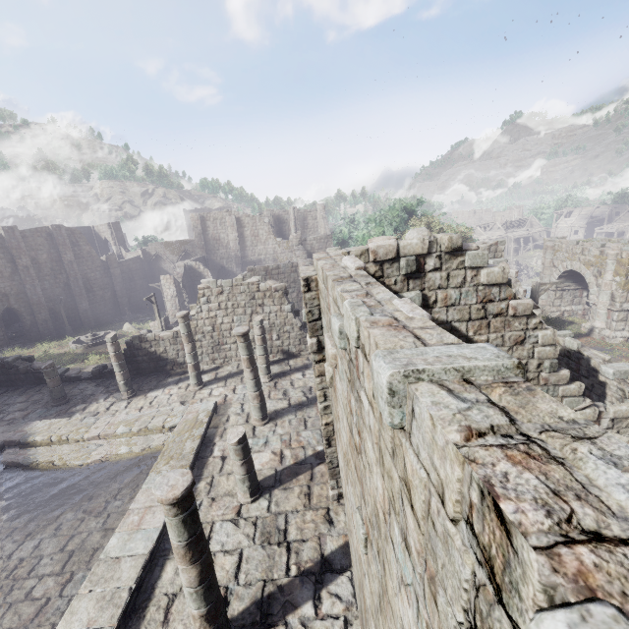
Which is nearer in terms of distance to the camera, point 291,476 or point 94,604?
point 94,604

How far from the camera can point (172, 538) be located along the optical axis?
5020mm

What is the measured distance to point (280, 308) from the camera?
17547 millimetres

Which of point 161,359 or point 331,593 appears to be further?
point 161,359

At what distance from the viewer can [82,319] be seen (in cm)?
3838

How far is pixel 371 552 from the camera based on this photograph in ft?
12.1

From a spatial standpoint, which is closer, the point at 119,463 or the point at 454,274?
the point at 454,274

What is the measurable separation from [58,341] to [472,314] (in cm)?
3988

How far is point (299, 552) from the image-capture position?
7.68 m

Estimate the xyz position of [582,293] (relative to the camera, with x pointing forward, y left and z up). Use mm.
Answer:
(24719, -21050, 1661)

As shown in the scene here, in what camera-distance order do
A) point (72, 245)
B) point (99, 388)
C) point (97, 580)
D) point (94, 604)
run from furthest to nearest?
point (72, 245) → point (99, 388) → point (97, 580) → point (94, 604)

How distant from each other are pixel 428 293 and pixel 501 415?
6.54 meters

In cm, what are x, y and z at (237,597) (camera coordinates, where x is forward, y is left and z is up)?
(688, 169, -618)

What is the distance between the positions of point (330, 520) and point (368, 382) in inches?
290

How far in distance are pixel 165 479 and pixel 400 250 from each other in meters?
6.35

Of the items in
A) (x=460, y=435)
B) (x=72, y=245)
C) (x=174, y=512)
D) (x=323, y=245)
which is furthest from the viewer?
(x=323, y=245)

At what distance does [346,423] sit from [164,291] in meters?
32.7

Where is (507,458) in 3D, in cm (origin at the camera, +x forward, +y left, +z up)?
(112, -69, -51)

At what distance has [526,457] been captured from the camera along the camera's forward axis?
3.68ft

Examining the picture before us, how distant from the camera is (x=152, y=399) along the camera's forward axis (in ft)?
50.3

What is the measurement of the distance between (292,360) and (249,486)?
9.36 m

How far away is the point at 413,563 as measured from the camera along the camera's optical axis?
1.86 m

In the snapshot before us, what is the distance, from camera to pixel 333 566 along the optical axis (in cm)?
732
